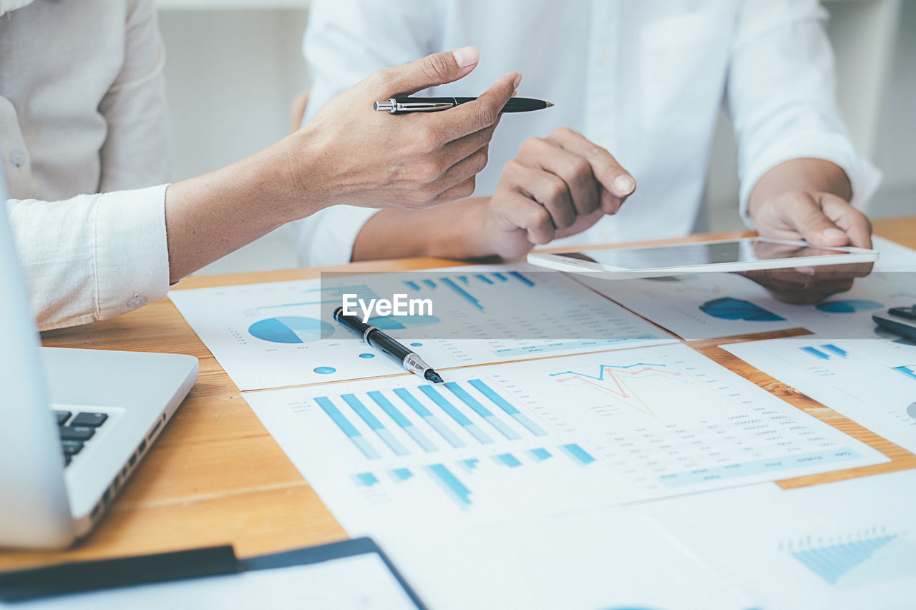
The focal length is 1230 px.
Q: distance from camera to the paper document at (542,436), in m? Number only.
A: 0.633
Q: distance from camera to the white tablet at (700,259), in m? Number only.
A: 0.780
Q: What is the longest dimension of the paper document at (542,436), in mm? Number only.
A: 308
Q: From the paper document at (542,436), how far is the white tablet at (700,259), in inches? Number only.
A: 8.2
